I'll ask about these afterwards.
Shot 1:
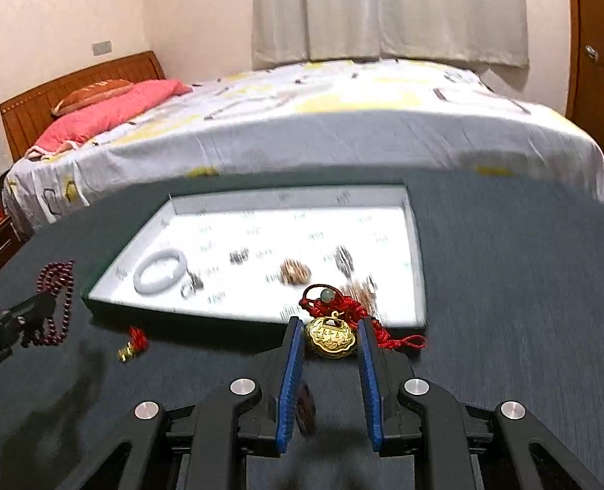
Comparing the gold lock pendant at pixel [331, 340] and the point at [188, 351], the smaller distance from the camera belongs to the gold lock pendant at pixel [331, 340].
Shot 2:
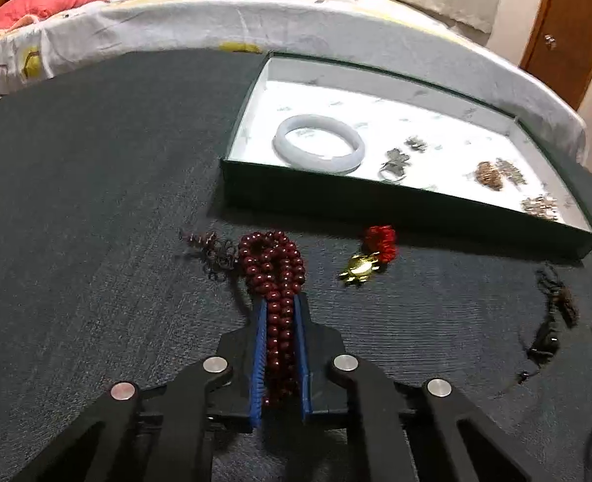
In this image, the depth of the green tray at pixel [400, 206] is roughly 15.6 cm.
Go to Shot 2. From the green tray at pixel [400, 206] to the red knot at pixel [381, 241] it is 2.3 cm.
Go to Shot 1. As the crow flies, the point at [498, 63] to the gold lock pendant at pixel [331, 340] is 199.8 cm.
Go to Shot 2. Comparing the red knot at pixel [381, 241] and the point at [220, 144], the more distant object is the point at [220, 144].
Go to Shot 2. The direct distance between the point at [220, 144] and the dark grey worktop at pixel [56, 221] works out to 13.1 cm.
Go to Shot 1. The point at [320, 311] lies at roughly 13.0 cm from the camera.
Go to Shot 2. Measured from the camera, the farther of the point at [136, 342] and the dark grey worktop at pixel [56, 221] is the dark grey worktop at pixel [56, 221].
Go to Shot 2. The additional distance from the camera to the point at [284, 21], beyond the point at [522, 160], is 13.5 cm.
